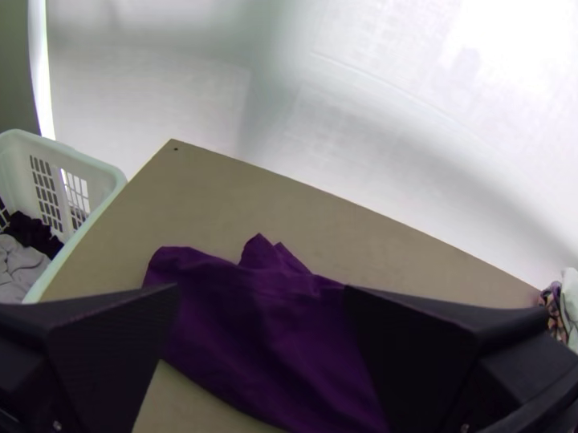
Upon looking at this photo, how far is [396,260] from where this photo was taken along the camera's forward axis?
16.00 inches

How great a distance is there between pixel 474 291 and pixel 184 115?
2.095ft

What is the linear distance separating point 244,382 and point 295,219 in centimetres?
24.1

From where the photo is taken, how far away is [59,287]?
0.215m

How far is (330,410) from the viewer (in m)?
0.201

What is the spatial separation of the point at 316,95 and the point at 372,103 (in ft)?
0.308

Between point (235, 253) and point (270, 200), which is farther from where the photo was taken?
point (270, 200)

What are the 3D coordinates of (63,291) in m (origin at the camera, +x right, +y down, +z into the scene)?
(-0.238, 0.080, 0.214)

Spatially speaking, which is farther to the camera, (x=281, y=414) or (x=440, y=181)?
(x=440, y=181)

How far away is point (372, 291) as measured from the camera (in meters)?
0.091

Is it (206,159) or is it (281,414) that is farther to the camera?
(206,159)

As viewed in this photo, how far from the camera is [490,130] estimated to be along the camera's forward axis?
0.394 metres

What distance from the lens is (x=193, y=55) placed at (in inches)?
15.19

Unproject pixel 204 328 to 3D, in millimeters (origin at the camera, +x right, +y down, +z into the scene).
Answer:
(-73, 100, 223)

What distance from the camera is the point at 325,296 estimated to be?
10.43 inches

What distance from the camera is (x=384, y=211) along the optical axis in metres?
0.563

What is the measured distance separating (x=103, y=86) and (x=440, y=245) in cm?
73.8
